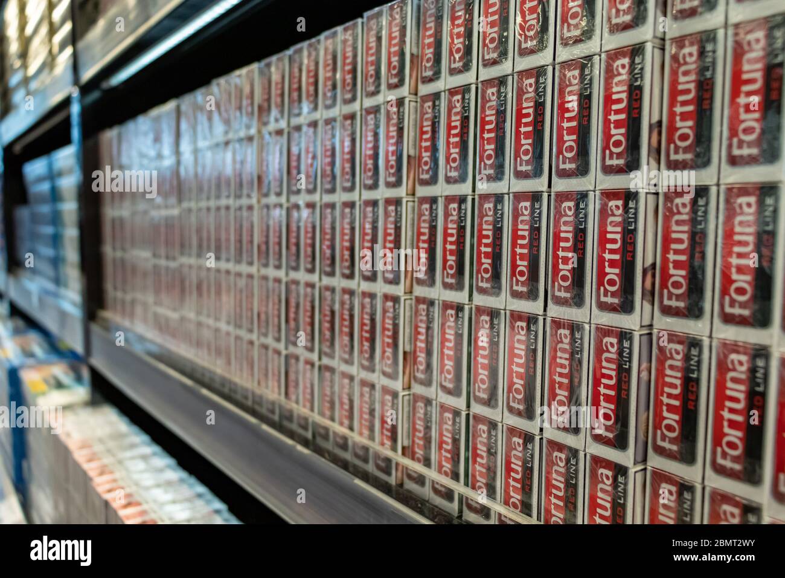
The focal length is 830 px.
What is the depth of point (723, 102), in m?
0.48
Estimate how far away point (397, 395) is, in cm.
68.4
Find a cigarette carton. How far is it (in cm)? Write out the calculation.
Pixel: (741, 418)
Endpoints: (740, 496), (743, 343)
Size in the image = √((743 - 740)² + (496 - 343)²) = 153 px
Real size ≈ 8.8 cm
Distance from the camera = focal length × real size / size in the image = 830 × 8.8 / 153 = 47.7 cm
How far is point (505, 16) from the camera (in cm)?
57.2
